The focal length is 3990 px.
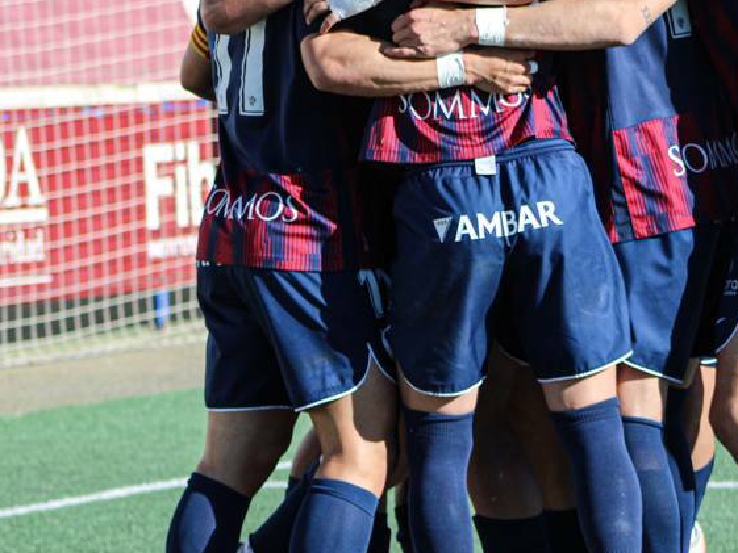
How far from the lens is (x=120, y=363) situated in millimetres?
20125

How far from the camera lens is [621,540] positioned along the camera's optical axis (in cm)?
801

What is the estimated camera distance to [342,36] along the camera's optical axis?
317 inches

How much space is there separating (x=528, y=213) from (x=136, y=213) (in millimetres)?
14440

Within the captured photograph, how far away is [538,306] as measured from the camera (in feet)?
26.4

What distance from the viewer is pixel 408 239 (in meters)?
8.06

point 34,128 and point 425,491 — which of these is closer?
point 425,491

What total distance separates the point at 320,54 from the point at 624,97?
0.83 m

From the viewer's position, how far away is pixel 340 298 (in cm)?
821

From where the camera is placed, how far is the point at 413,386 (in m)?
8.13

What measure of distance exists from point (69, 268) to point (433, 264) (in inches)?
550

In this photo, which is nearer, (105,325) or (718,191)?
(718,191)

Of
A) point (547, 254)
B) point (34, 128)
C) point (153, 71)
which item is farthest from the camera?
point (153, 71)

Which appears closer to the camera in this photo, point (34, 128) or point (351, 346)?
point (351, 346)

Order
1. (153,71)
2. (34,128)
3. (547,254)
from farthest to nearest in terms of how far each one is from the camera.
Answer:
(153,71) > (34,128) > (547,254)

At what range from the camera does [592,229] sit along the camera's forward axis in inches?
319

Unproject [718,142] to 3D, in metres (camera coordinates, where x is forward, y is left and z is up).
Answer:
(8.74, -0.77, 0.29)

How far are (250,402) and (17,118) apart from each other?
1312cm

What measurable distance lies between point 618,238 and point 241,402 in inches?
34.6

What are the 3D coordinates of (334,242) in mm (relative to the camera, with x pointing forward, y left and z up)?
(8244, 71, 71)

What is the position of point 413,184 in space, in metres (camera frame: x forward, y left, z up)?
(8.05, -0.09, 0.19)

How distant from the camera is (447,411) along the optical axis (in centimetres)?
813

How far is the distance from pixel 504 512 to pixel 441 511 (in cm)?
64
